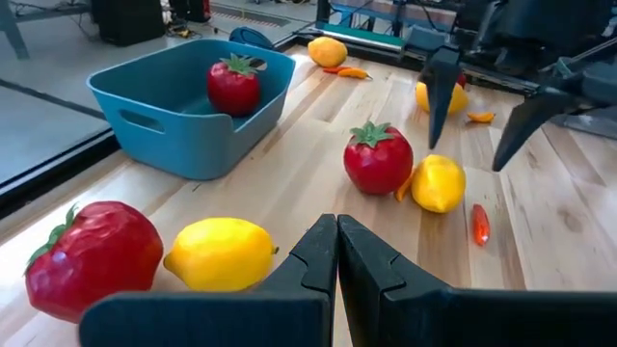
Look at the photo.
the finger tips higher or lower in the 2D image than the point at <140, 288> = Higher
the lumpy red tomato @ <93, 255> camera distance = 16.3 centimeters
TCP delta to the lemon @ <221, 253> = 6.6 centimeters left, 5.6 centimeters down, 6.9 centimeters forward
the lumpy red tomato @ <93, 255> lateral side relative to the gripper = Left
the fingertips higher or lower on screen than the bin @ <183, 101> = Lower
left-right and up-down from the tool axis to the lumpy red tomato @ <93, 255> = 12.4 centimeters left, 4.0 centimeters down
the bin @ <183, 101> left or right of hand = Left
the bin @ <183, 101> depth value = 40.5 centimeters
